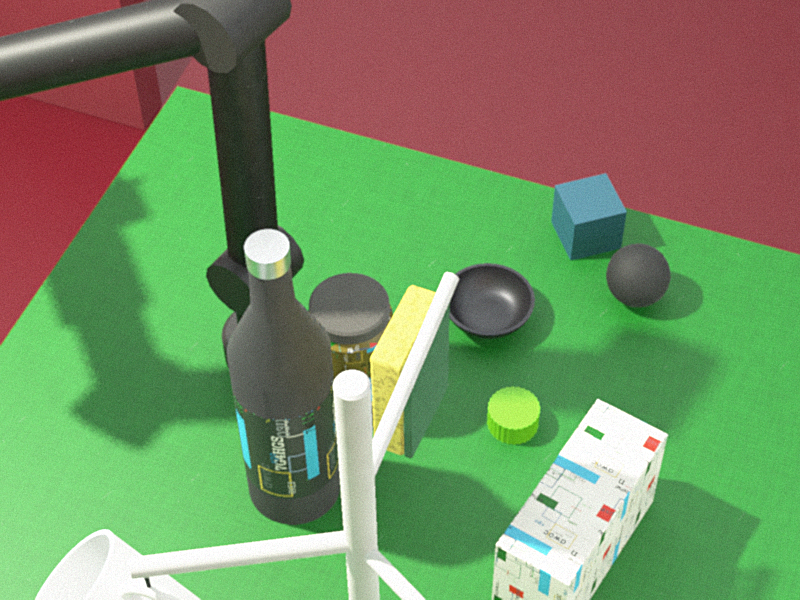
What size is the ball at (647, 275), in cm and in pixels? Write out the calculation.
Actual size ≈ 5.5 cm
Edges: (606, 275), (670, 275)
Apparent size = 670 - 606 = 64 px
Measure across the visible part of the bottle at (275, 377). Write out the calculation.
Actual size ≈ 7.3 cm
Edges: (231, 381), (332, 372)
Apparent size = √((332 - 231)² + (381 - 372)²) = 101 px
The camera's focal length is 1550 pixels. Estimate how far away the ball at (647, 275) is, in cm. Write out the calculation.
Depth = focal length × actual size / apparent size = 1550 × 5.5 / 64 = 133.2 cm
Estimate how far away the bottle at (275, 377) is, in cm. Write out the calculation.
Depth = focal length × actual size / apparent size = 1550 × 7.3 / 101 = 112.0 cm
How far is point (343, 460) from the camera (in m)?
0.928
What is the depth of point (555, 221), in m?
1.444
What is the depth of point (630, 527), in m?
1.228
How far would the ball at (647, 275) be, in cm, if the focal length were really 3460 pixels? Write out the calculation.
Depth = focal length × actual size / apparent size = 3460 × 5.5 / 64 = 297.3 cm
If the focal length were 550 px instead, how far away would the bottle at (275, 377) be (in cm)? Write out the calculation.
Depth = focal length × actual size / apparent size = 550 × 7.3 / 101 = 39.8 cm
